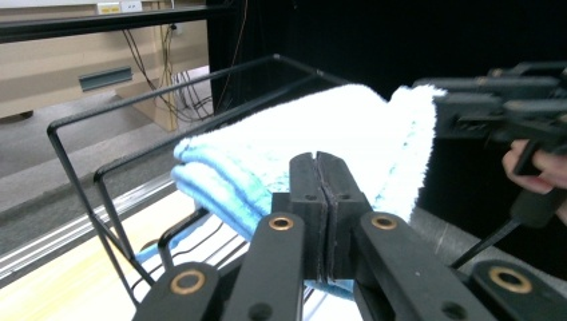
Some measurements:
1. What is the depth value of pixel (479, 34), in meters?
0.862 meters
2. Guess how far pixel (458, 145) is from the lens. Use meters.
1.076 meters
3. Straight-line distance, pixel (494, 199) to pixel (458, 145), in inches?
9.8 inches
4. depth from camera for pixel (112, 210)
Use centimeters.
15.1 centimeters
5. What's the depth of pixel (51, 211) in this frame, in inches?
44.4 inches
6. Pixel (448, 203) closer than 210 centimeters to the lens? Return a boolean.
true
